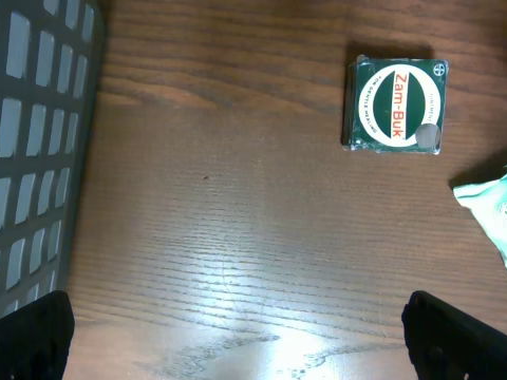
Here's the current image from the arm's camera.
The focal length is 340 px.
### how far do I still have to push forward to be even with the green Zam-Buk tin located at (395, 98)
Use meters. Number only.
0.166

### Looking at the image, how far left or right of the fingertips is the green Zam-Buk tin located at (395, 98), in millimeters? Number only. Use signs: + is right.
110

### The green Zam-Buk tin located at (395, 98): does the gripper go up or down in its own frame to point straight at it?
up

